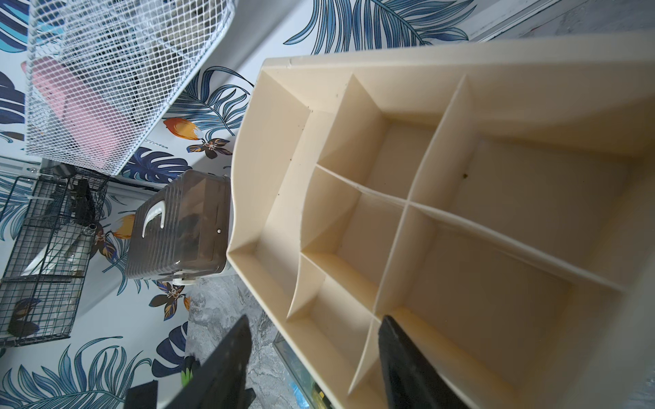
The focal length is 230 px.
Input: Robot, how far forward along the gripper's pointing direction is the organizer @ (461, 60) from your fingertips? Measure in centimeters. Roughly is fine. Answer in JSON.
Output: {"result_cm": 3}
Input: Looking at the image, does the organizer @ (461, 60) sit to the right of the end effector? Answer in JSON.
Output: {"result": true}
